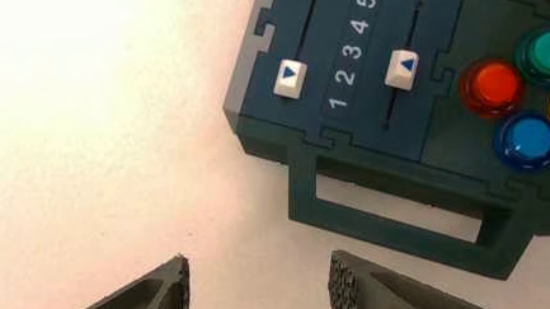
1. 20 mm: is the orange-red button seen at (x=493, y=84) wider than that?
yes
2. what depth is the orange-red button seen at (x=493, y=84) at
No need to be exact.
279 mm
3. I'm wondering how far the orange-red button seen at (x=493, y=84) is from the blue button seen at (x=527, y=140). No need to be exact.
33 mm
